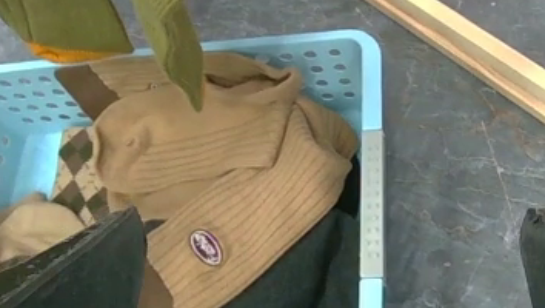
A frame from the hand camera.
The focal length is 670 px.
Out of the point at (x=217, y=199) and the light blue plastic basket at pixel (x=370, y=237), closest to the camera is the light blue plastic basket at pixel (x=370, y=237).
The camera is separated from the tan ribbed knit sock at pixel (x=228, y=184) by 404 millimetres.
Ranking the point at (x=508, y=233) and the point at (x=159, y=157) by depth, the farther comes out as the point at (x=159, y=157).
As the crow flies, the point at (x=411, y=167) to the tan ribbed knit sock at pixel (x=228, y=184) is 118 millimetres.
